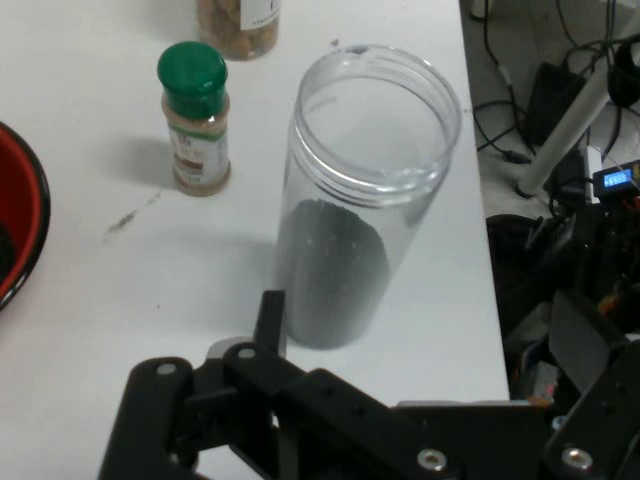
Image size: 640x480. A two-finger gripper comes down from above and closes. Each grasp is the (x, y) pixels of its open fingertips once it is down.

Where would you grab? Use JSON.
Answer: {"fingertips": [[141, 107], [248, 101]]}

